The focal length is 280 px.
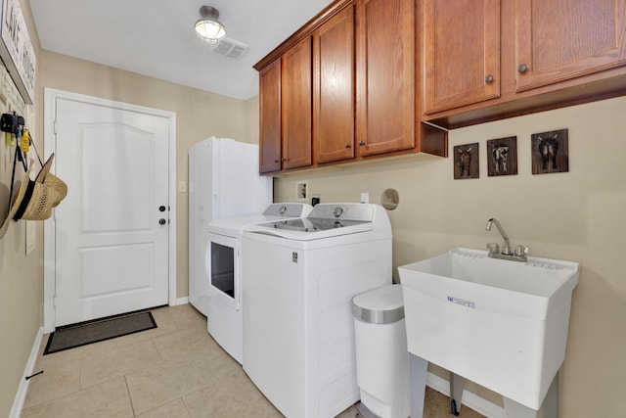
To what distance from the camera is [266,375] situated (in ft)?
5.31

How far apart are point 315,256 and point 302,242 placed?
10 cm

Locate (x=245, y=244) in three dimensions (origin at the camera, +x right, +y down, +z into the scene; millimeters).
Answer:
(-436, 226, 1783)

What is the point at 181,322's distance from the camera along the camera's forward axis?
8.76 feet

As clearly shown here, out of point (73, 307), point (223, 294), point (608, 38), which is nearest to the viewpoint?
point (608, 38)

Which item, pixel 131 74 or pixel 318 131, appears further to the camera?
pixel 131 74

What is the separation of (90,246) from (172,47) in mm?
1996

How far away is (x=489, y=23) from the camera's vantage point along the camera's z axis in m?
1.20

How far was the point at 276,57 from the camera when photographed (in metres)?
2.43

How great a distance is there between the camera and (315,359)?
139cm

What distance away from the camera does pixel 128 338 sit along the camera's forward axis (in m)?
2.36

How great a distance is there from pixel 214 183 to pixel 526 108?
7.38ft

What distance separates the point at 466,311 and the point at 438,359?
255mm

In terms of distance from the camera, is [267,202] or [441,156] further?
[267,202]

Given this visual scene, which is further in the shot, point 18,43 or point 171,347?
point 171,347

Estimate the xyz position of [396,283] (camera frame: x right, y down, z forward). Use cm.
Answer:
(57, 51, 190)

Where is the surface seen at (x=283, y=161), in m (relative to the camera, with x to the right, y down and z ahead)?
(-0.26, -0.42, 2.41)

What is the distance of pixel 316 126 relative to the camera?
209cm

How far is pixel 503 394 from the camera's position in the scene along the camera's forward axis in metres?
0.94

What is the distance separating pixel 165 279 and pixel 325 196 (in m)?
2.04

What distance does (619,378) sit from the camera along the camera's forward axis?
3.76 feet

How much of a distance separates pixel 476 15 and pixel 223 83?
262 cm

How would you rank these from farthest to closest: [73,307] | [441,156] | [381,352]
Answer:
[73,307] → [441,156] → [381,352]
